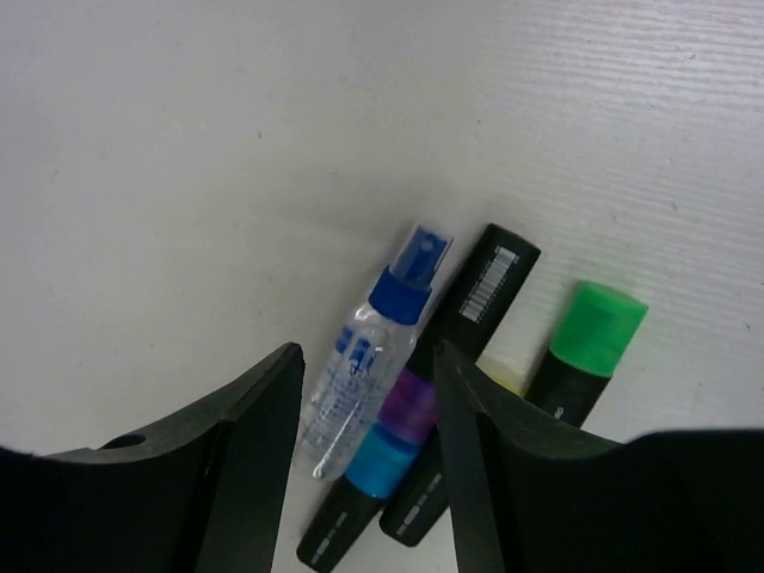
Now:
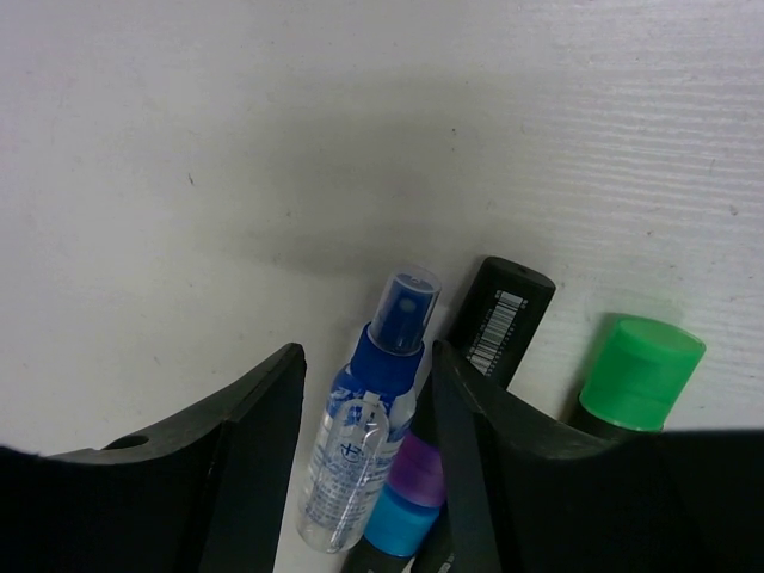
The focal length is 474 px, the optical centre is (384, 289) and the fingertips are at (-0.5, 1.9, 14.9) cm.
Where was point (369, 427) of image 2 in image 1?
[377, 351]
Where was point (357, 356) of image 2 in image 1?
[377, 289]
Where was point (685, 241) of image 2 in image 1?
[640, 227]
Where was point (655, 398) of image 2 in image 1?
[610, 349]
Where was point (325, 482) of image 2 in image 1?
[328, 402]
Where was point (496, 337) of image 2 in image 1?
[490, 285]
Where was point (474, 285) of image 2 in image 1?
[477, 246]
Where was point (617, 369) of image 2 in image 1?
[582, 325]
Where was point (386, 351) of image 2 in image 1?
[402, 282]
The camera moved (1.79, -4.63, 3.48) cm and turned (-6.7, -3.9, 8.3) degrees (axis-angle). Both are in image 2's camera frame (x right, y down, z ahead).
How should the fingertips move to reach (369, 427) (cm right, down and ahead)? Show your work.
In image 1: (377, 351)
Lens distortion: small
Without the rotation = (377, 351) rotated by (6.7, 3.9, -8.3) degrees = (414, 293)
Parallax in y = 293 − 427 = -134 px
Pixels from centre = 293 − 289 = 4 px
Depth = (focal length × move down − pixels from centre × move ahead) / parallax = (474 × (-4.63) − 4 × 3.48) / (-134) = (-2194.62 − 13.92) / (-134) = -2208.54 / (-134) = 16.5 cm
Right of the camera = (x − centre x) × depth / focal length = (369 − 384) × 16.5 / 474 = -0.5 cm
Down from the camera = (y − centre y) × depth / focal length = (427 − 289) × 16.5 / 474 = 4.8 cm
Offset = (right, down, depth) − fingertips = (-0.5, 4.8, 16.5) − (-0.5, 1.9, 14.9) = (0.0, 2.9, 1.6) cm
If I closed now, would that point be between the fingertips? no
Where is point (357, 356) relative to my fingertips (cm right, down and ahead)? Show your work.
In image 1: (377, 289)
Lens distortion: small
Without the rotation = (377, 289) rotated by (6.7, 3.9, -8.3) degrees = (405, 232)
Parallax in y = 232 − 356 = -124 px
Pixels from centre = 232 − 289 = -57 px
Depth = (focal length × move down − pixels from centre × move ahead) / parallax = (474 × (-4.63) − (-57) × 3.48) / (-124) = (-2194.62 − (-198.36)) / (-124) = -1996.26 / (-124) = 16.1 cm
Right of the camera = (x − centre x) × depth / focal length = (357 − 384) × 16.1 / 474 = -0.9 cm
Down from the camera = (y − centre y) × depth / focal length = (356 − 289) × 16.1 / 474 = 2.3 cm
Offset = (right, down, depth) − fingertips = (-0.9, 2.3, 16.1) − (-0.5, 1.9, 14.9) = (-0.4, 0.4, 1.2) cm
If I closed now, would that point be between the fingertips? maybe
